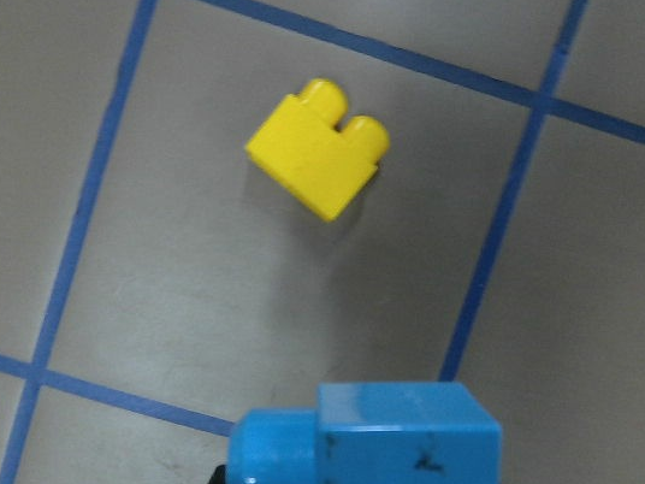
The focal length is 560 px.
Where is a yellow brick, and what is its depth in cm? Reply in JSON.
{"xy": [319, 151], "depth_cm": 30.2}
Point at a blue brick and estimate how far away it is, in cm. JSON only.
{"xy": [395, 478], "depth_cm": 11.6}
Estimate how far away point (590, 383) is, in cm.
34.8
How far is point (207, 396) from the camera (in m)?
0.34
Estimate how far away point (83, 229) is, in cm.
33.3
